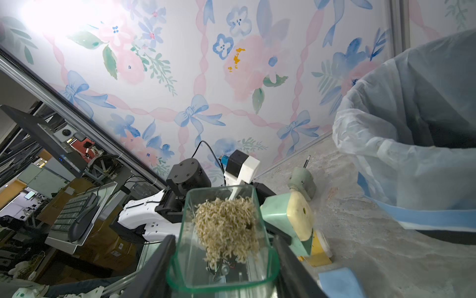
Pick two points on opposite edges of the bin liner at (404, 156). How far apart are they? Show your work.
Physical size ≈ 28.1 cm
Edges: (404, 52), (404, 227)
Size in the image = 227 - 52 = 175 px
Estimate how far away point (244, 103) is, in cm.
60.9
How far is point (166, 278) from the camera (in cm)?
6.5
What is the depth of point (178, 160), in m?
0.724
